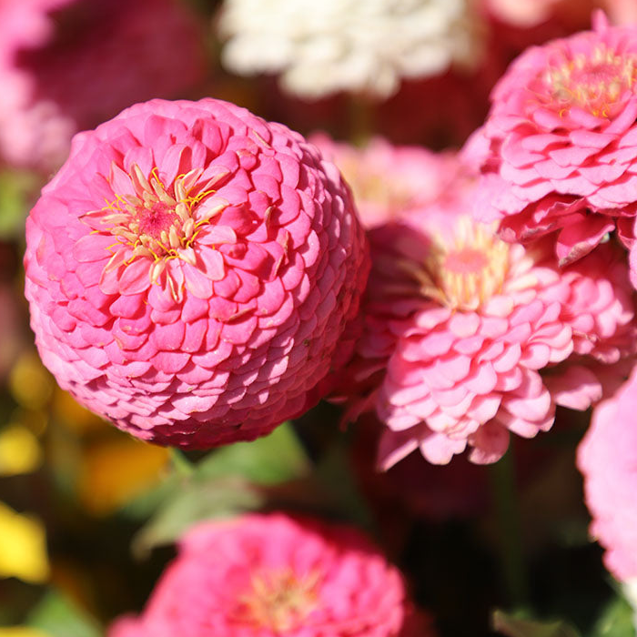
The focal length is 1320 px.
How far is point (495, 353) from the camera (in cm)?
24.5
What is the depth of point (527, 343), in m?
0.246
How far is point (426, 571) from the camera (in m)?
0.337
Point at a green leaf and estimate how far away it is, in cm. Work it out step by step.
Location: (196, 510)
Edge pixels: (132, 541), (251, 485)
Apparent span = sqrt((251 - 132)^2 + (541 - 485)^2) = 132 px
Real span ≈ 3.1 cm
Distance from the camera = focal length * real span / apparent span = 1320 * 3.1 / 132 = 31.0 cm
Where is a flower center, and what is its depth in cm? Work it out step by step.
Location: (154, 219)
Edge pixels: (108, 247), (219, 177)
Apparent span = sqrt((219 - 108)^2 + (247 - 177)^2) = 131 px
Real span ≈ 2.3 cm
Distance from the camera = focal length * real span / apparent span = 1320 * 2.3 / 131 = 23.2 cm
